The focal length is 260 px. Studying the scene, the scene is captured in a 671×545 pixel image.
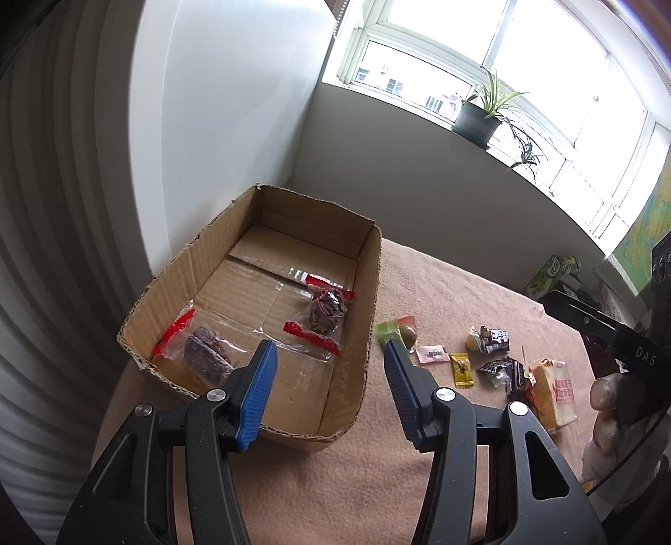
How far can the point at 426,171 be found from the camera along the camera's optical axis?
2.315 ft

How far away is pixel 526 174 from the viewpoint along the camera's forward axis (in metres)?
0.677

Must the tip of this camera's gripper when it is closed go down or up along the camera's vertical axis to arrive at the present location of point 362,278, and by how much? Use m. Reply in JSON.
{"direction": "up", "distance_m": 0.036}

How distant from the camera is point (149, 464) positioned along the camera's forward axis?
43mm

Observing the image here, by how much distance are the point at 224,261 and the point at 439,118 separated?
1484 millimetres

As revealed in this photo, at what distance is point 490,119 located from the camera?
55.0cm

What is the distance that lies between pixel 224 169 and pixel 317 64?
1.482ft

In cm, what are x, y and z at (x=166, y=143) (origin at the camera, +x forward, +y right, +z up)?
(15.1, -12.8, 10.6)

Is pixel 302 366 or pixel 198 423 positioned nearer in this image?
pixel 198 423

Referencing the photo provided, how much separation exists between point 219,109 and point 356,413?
29.6cm

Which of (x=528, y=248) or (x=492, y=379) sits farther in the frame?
(x=528, y=248)

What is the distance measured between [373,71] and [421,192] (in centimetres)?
91.1

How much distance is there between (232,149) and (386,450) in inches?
14.65

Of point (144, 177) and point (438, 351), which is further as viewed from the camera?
point (438, 351)

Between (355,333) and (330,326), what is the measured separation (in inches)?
1.15

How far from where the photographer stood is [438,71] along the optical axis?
38.90 inches

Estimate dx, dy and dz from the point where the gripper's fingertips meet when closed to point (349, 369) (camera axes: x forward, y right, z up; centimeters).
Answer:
(6.5, 1.4, -3.6)

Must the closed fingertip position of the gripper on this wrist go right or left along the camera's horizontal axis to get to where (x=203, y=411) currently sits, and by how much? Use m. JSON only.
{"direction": "left", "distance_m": 0.040}

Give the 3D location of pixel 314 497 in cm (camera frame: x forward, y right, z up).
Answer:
(14.2, -1.2, -16.4)

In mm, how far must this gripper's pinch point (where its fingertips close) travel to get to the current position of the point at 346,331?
117

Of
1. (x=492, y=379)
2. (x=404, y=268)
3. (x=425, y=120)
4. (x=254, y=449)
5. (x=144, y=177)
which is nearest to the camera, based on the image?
(x=144, y=177)

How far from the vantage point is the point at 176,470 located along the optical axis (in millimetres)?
125

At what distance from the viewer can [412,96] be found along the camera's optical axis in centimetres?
113.2

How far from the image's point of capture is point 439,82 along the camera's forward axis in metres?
1.038

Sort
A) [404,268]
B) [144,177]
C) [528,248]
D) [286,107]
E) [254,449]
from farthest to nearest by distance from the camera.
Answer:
[528,248]
[286,107]
[404,268]
[254,449]
[144,177]

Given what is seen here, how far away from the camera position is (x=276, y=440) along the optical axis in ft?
0.490

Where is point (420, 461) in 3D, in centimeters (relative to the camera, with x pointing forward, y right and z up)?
(17.9, 8.1, -16.4)
